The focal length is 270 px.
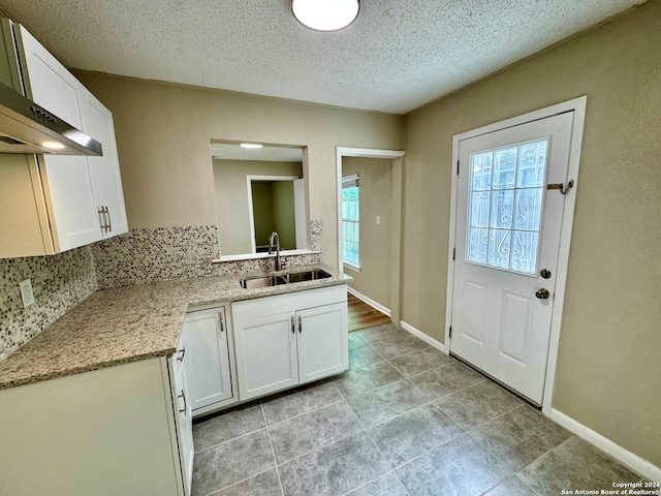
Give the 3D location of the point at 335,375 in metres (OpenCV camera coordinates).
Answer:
(0.04, 1.10, 2.29)

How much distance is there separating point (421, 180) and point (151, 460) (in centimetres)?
281

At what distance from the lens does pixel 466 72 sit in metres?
1.93

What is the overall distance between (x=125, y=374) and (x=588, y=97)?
2.72m

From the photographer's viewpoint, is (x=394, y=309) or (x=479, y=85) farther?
(x=394, y=309)

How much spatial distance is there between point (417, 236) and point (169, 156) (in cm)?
235

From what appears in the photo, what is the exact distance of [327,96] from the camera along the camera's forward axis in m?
2.29

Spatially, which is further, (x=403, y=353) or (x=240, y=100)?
(x=403, y=353)

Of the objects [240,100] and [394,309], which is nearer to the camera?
[240,100]

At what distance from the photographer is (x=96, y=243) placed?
74.5 inches

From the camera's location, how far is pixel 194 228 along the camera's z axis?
216 cm

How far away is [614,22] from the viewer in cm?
139

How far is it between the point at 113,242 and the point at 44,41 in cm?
119

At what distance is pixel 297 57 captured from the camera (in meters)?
1.67

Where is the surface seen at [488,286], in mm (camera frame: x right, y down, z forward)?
(1270, 312, 2146)

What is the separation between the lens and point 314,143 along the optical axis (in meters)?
2.49

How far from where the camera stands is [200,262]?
7.24ft

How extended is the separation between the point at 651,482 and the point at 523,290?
1079 millimetres

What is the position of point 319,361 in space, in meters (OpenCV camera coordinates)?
(-0.09, 0.91, 2.14)

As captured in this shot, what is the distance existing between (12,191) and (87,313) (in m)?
0.81

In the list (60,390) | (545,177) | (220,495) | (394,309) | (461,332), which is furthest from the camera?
(394,309)

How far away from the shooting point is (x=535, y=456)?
154cm

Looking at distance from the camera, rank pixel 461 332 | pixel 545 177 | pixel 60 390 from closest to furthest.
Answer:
pixel 60 390 < pixel 545 177 < pixel 461 332
